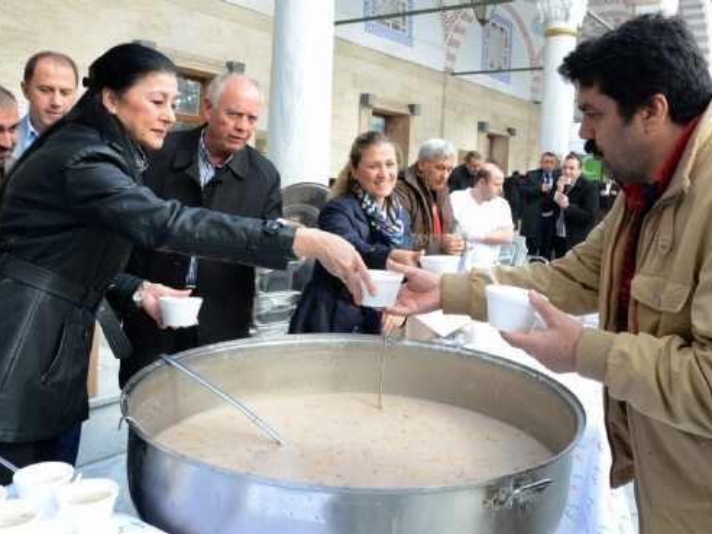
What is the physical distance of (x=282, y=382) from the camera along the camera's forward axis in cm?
172

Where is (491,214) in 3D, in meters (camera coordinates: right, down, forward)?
(0.99, -0.38, 4.98)

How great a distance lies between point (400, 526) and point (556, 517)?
1.20 feet

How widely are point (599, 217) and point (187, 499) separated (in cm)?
761

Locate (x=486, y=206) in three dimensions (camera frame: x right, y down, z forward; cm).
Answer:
(97, -45, 499)

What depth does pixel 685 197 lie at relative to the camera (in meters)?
1.27

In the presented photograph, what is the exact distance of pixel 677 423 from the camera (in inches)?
44.7

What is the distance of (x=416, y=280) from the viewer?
1892 mm

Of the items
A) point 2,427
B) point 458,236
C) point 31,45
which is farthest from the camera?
point 31,45

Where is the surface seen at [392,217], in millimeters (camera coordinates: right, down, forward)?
(170, -226, 3131)

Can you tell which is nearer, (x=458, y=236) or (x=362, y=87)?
(x=458, y=236)

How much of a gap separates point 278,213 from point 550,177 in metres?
5.55

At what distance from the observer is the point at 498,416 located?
1672 mm

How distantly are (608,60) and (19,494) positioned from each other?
1269mm

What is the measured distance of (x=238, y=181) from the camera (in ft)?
8.84

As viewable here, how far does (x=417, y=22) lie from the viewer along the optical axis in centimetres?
1319

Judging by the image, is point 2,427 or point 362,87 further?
point 362,87

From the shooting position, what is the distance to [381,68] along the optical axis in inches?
488

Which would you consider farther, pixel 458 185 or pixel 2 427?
pixel 458 185

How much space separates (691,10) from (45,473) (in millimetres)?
17679

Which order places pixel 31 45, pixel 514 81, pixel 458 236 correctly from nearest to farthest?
pixel 458 236
pixel 31 45
pixel 514 81

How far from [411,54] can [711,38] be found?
7.78 metres

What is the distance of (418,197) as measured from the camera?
3.78 metres
